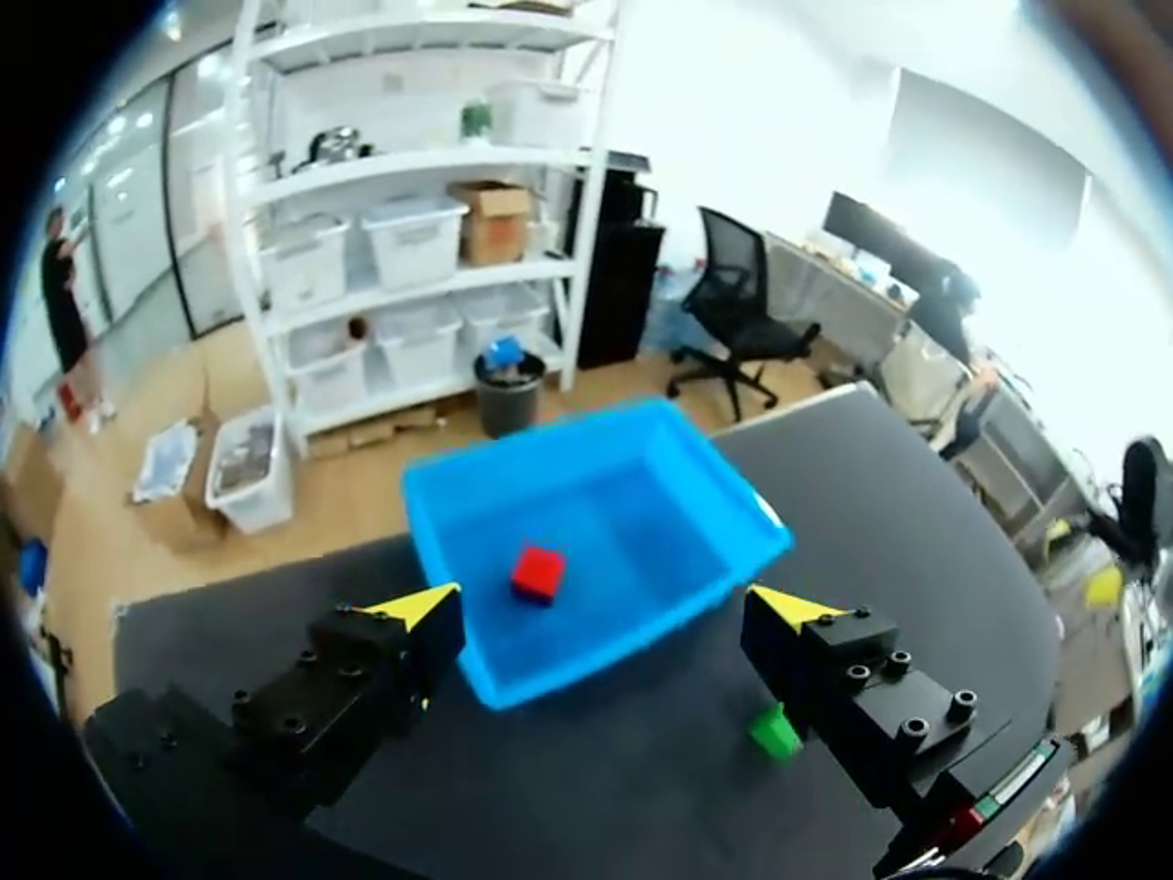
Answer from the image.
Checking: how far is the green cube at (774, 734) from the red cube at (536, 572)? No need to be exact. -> about 20 cm
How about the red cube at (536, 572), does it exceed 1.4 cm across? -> yep
